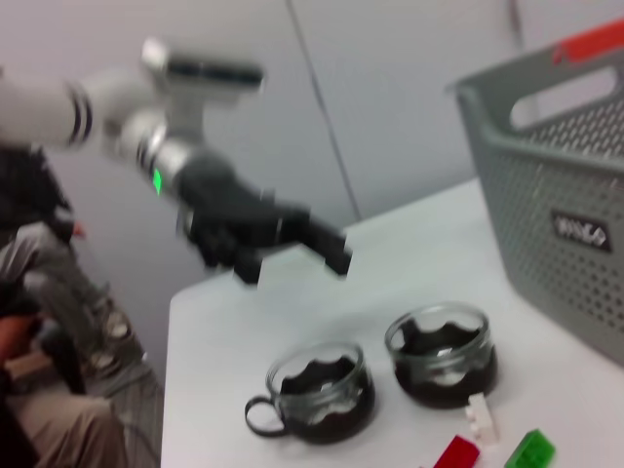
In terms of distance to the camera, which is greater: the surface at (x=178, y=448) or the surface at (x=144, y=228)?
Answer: the surface at (x=144, y=228)
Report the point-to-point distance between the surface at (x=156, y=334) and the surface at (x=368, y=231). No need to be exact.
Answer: 0.43 meters
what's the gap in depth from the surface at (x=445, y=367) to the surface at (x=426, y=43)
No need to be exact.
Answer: 0.49 meters
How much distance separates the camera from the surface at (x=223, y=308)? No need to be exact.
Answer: 0.71 meters
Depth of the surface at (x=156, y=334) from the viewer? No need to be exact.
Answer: 0.99 meters
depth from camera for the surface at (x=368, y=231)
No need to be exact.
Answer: 0.79 meters
